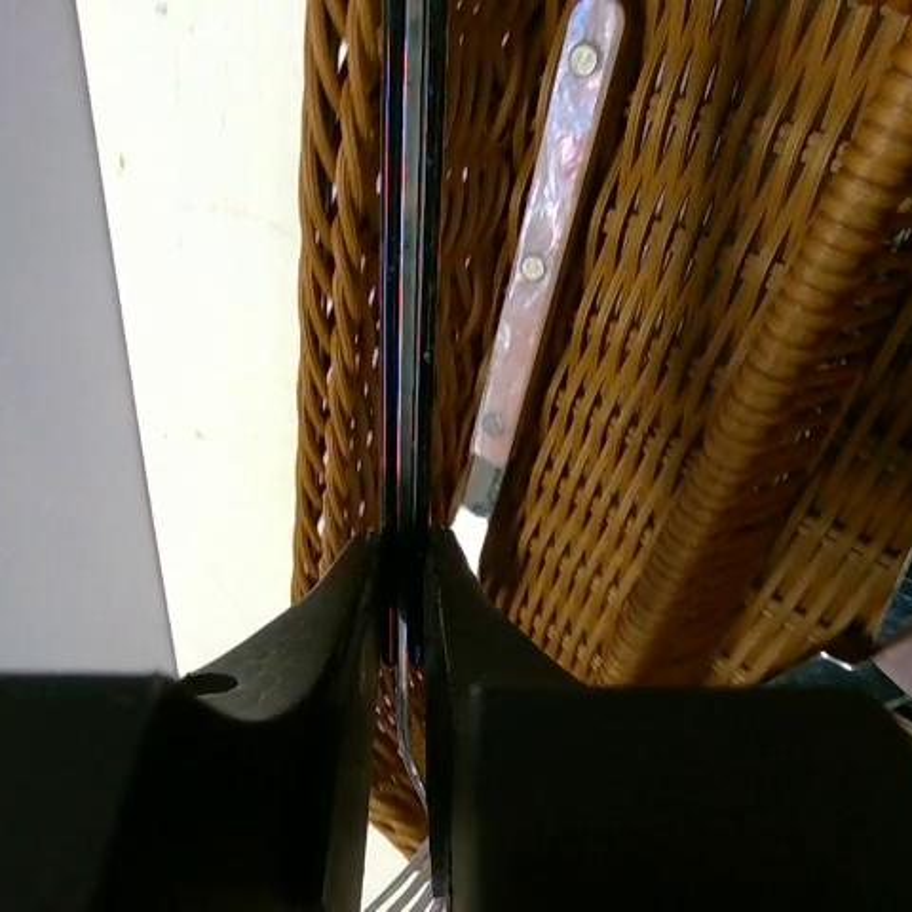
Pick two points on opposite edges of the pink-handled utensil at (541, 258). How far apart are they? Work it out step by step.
Real size ≈ 1.2 cm
Opposite edges: (516, 252), (562, 263)
Size in pixels = √((562 − 516)² + (263 − 252)²) = 47 px
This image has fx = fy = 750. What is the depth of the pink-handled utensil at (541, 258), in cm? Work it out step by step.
Distance = focal length × real size ÷ size in pixels = 750 × 1.2 ÷ 47 = 19.1 cm
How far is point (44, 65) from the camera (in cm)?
31.3
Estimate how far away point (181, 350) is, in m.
0.365
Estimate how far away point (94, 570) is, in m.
0.462
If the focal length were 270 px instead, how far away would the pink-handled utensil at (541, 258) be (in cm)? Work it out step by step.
Distance = focal length × real size ÷ size in pixels = 270 × 1.2 ÷ 47 = 6.9 cm
